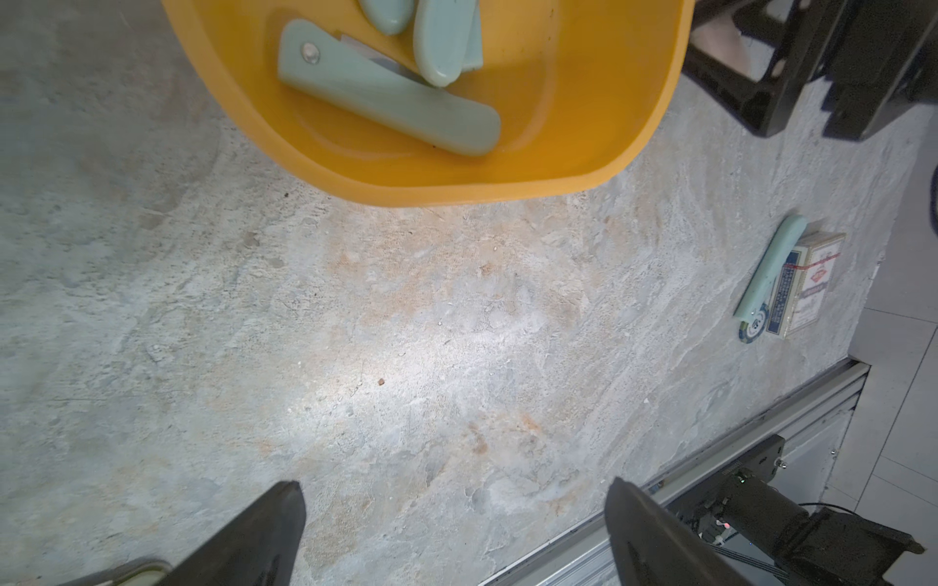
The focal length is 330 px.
[INFO] the teal knives at (x=386, y=96) L/R: Left
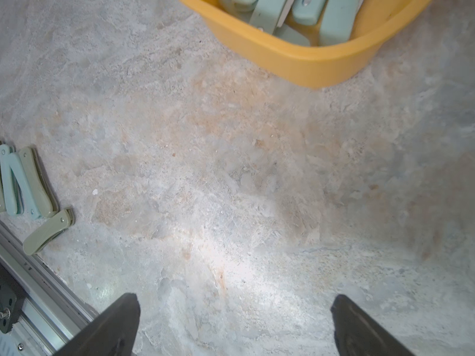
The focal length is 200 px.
[INFO] the yellow tub at (x=308, y=64) L/R: Right
